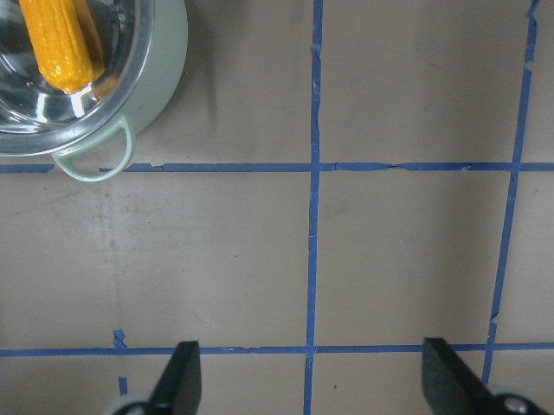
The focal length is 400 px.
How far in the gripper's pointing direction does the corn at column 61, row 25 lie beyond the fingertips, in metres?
Along the tool axis, the corn at column 61, row 25 sits beyond the tool tip by 0.204 m.

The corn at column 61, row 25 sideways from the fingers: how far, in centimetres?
To line the gripper up with the corn at column 61, row 25, it needs to move 20.2 cm left.

